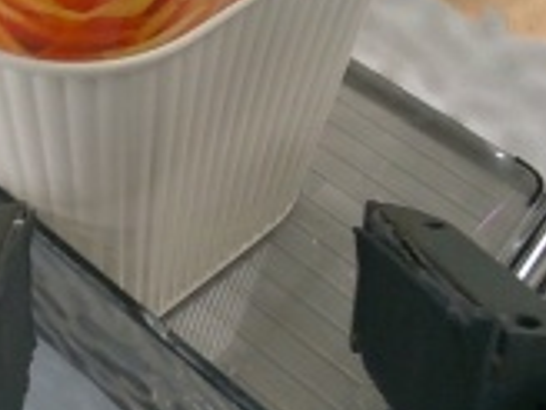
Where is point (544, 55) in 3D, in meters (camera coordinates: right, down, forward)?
(0.077, -0.044, 0.230)

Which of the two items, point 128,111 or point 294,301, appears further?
point 294,301

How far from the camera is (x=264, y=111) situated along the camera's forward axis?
158 mm

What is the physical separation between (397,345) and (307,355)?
12.1 centimetres

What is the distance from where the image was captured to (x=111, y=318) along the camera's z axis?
0.449ft

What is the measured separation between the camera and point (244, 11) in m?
0.119

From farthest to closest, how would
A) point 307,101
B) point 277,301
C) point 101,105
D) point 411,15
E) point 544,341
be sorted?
point 411,15 > point 277,301 > point 307,101 > point 101,105 > point 544,341

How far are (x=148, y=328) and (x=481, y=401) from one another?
66mm

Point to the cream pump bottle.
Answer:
[178,98]

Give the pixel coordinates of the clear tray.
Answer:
[128,368]

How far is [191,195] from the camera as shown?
15.5 centimetres

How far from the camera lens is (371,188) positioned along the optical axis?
0.245 metres

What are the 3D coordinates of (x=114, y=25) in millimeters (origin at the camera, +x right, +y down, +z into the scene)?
(-21, -25, 97)

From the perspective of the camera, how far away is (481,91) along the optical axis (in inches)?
9.86

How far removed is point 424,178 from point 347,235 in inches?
1.38

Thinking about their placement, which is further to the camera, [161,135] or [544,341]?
[161,135]

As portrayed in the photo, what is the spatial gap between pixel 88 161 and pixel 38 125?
1.2 cm

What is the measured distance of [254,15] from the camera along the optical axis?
0.402 ft

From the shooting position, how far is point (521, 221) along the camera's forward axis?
247 mm
